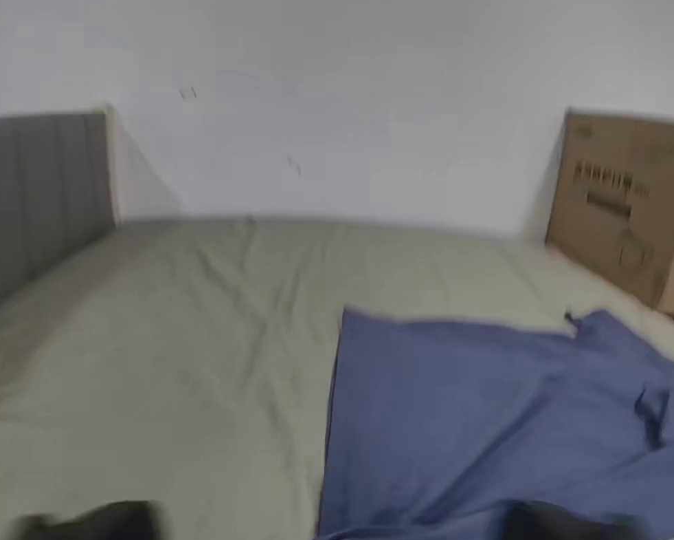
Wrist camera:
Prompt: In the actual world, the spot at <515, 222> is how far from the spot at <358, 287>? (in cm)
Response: 90.1 centimetres

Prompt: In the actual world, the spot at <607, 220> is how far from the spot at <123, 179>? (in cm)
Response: 153.7 centimetres

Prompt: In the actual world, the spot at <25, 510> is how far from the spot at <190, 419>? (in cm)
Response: 19.0 centimetres

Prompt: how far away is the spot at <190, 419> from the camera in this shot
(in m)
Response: It's 0.357 metres away.

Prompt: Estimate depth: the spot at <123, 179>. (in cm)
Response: It's about 116.0 centimetres away.

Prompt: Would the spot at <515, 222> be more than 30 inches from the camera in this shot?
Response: Yes.

